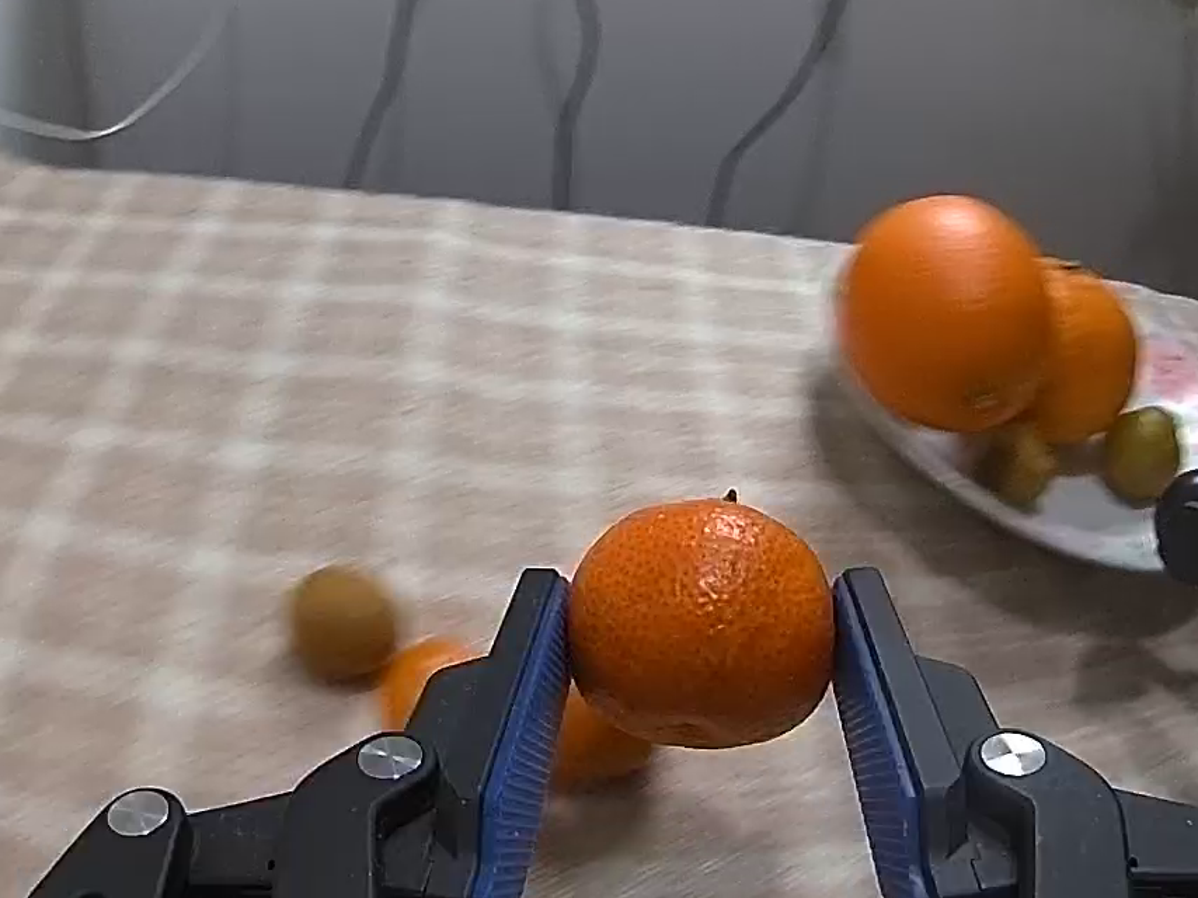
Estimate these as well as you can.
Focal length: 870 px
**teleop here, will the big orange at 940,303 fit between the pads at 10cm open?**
yes

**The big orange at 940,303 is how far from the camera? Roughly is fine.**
22cm

